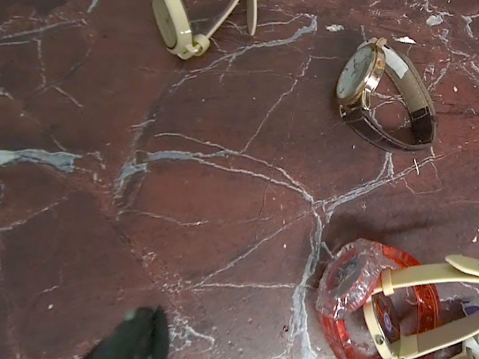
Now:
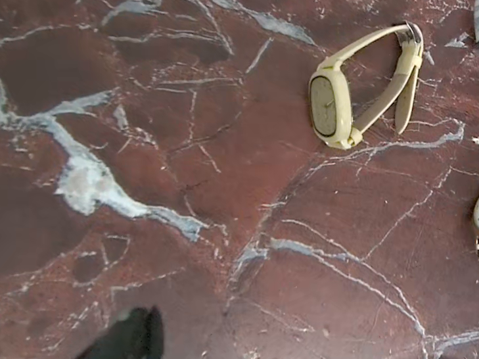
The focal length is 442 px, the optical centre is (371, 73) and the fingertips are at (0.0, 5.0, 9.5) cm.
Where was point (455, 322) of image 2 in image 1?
[340, 184]
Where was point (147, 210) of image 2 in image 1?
[15, 155]
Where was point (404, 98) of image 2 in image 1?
[248, 2]
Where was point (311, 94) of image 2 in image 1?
[155, 17]
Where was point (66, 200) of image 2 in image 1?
out of view
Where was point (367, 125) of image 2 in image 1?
[212, 31]
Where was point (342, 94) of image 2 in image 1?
[174, 5]
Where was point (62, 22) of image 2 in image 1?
out of view
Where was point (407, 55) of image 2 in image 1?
out of view
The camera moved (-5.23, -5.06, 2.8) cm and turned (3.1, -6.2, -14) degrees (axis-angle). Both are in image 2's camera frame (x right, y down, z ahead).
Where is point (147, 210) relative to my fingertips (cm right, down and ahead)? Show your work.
Match in image 1: (15, 155)
Lens distortion: small
Without the rotation = (15, 155) rotated by (-3.1, 6.2, 14) degrees = (75, 95)
Parallax in y = 95 - 210 = -115 px
Pixels from centre = 95 - 73 = 22 px
Depth = (focal length * move down - pixels from centre * move ahead) / parallax = (442 * (-5.06) - 22 * 2.8) / (-115) = (-2236.52 - 61.6) / (-115) = -2298.12 / (-115) = 20.0 cm
Right of the camera ~ -10.2 cm
Down from the camera ~ 5.8 cm
From the fingertips = (right, down, depth) - fingertips = (-10.2, 5.8, 20.0) - (0.0, 5.0, 9.5) = (-10.2, 0.8, 10.5) cm
Would the fingertips close on that exact spot? no
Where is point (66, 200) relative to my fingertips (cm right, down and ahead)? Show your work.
Match in image 1: out of view, so can't triangulate
Depth by eye ~ 19.7 cm
Right of the camera ~ -13.7 cm
Down from the camera ~ 5.3 cm
From the fingertips = (right, down, depth) - fingertips = (-13.7, 5.3, 19.7) - (0.0, 5.0, 9.5) = (-13.7, 0.3, 10.2) cm
Would the fingertips close on that exact spot? no
